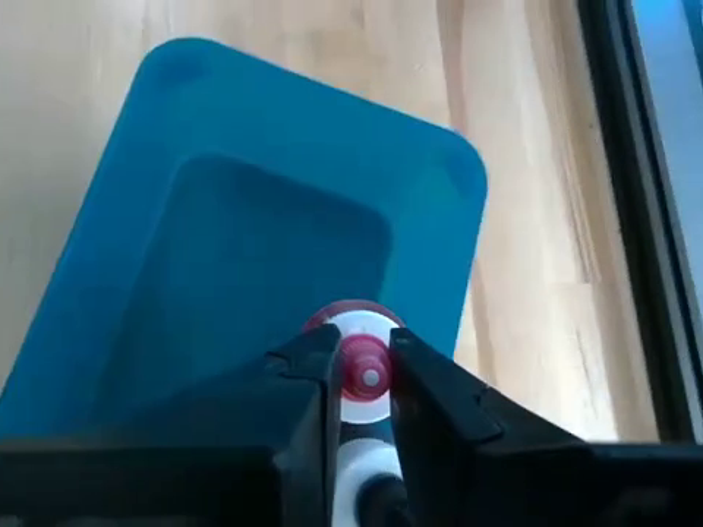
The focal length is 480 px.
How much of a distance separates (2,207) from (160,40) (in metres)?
0.102

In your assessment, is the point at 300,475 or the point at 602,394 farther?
the point at 602,394

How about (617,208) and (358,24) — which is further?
(617,208)

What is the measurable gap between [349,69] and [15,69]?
0.497ft

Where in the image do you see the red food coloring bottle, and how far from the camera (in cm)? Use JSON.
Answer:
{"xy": [361, 368], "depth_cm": 9.9}

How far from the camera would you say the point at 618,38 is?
11.10 inches

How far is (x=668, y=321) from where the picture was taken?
25.0 cm

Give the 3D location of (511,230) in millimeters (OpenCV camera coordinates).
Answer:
(81, -17, 248)

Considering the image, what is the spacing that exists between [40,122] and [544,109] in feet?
0.828

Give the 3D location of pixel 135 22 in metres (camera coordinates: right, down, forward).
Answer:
(-0.101, -0.112, 0.215)

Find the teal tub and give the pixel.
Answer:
(213, 236)

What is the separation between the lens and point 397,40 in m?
0.253

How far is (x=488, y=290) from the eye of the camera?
0.237m

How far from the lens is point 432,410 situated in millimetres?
72

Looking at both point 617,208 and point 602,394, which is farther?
point 617,208

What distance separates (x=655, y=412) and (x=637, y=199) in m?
0.111

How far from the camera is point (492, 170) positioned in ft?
0.829

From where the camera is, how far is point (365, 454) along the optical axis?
4.27 inches

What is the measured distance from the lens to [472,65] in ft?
0.864
